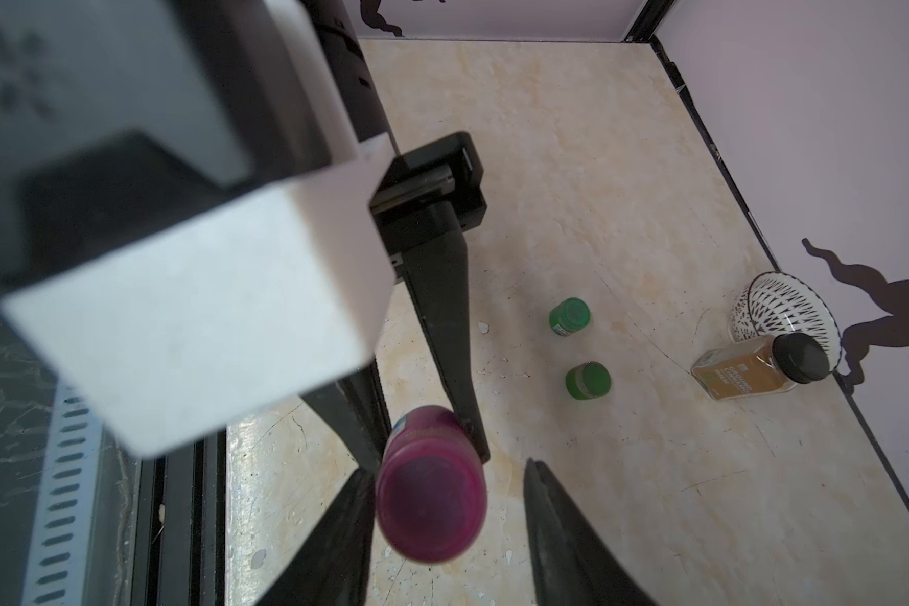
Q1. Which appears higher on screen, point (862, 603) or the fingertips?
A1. In the frame, the fingertips appear higher than point (862, 603).

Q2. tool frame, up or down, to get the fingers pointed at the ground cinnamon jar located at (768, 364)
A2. It's down in the gripper's frame.

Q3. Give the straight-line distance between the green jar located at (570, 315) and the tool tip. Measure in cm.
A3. The gap is 30.6 centimeters.

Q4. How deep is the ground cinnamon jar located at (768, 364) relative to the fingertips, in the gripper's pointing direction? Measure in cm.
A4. Around 20.4 centimeters to go.

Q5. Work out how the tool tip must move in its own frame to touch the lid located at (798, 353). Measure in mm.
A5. In the tool frame, the offset from the fingertips to the lid located at (798, 353) is 322 millimeters right, 104 millimeters down and 198 millimeters forward.

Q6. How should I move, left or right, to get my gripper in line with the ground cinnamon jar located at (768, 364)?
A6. Right, that's it.

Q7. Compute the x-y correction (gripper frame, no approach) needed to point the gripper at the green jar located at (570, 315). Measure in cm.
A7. Move the gripper 13.0 centimeters right and 10.2 centimeters down.

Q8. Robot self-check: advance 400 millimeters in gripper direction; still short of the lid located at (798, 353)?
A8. no

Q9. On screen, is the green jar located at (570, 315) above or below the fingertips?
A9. The green jar located at (570, 315) appears above the fingertips in the image.

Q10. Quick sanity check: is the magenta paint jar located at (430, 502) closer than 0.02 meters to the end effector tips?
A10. yes

